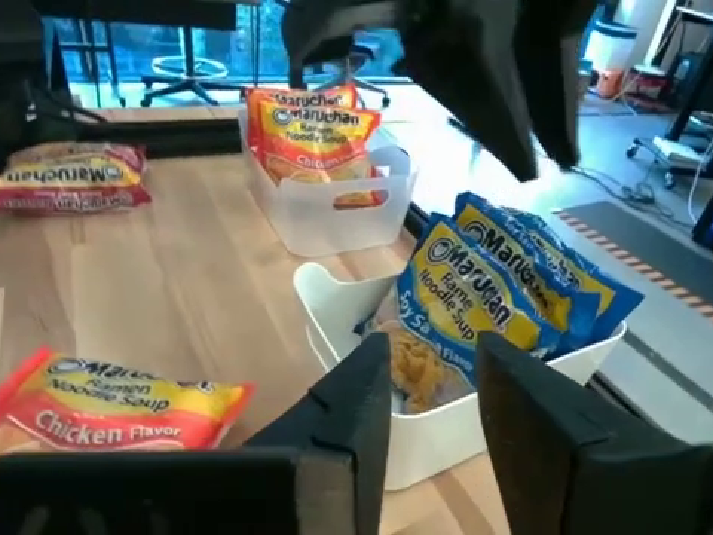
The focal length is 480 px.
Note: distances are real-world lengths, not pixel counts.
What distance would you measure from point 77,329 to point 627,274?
223.9cm

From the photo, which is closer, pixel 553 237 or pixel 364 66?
pixel 553 237

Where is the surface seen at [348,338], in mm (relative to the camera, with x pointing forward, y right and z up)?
(365, -5, -53)

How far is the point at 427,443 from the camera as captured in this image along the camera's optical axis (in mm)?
255

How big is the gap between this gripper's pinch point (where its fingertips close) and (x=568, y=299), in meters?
0.190

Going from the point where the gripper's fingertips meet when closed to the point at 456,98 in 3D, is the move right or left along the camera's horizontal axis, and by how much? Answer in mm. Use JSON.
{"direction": "right", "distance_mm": 24}

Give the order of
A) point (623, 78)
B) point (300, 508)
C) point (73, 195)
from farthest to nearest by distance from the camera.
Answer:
1. point (623, 78)
2. point (73, 195)
3. point (300, 508)

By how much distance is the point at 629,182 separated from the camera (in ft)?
9.814

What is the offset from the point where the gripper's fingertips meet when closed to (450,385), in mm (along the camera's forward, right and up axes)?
(175, 37, -52)

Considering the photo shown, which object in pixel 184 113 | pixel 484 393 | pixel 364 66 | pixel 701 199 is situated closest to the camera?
pixel 484 393

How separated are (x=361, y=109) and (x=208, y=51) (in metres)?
3.380

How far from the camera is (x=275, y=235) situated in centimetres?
49.4

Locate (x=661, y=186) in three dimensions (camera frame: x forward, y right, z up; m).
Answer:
(2.983, 1.992, 0.529)

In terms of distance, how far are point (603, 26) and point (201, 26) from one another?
197.94 inches

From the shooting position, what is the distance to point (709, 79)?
3.308 metres

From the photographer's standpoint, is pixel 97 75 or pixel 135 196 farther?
pixel 97 75

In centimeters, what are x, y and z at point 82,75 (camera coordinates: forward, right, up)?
(305.7, -166.5, 117.4)

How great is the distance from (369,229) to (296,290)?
195mm

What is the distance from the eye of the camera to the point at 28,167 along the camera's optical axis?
47.0 centimetres

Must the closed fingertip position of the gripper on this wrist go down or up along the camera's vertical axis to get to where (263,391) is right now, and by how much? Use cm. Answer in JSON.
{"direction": "down", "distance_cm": 6.6}

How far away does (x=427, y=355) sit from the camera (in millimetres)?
301

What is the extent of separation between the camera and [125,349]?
35.2 centimetres

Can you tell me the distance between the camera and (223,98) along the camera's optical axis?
10.539 ft

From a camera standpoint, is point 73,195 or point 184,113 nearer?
point 73,195

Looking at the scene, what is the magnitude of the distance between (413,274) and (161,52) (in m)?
3.616

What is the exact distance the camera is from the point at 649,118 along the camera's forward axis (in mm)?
4265

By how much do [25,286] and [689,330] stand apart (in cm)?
212.4
